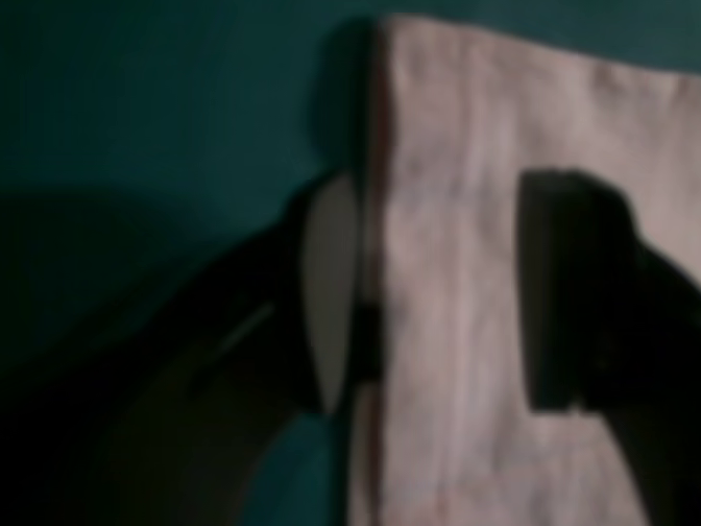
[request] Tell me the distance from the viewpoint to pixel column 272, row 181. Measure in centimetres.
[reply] 13.7
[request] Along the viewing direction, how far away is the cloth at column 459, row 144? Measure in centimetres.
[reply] 14.8
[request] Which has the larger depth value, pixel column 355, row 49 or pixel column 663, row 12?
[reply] pixel column 663, row 12
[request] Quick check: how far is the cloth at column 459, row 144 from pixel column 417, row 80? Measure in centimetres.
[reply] 2.0
